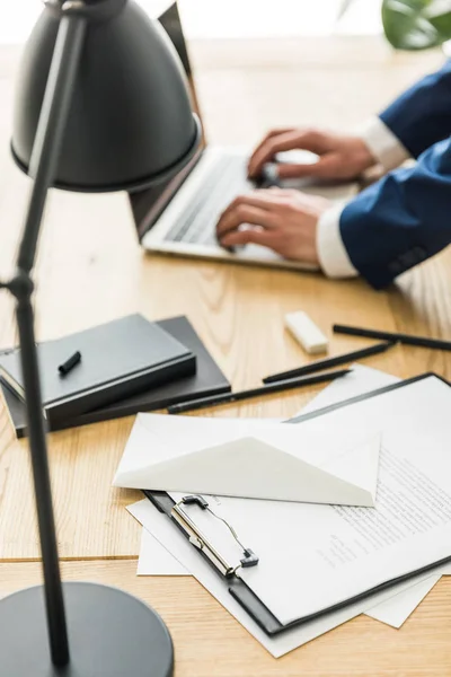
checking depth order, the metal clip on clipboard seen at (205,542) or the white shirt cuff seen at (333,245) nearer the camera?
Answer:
the metal clip on clipboard
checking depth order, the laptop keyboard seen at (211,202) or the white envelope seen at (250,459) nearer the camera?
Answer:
the white envelope
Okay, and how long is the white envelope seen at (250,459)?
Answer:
around 8.5 inches
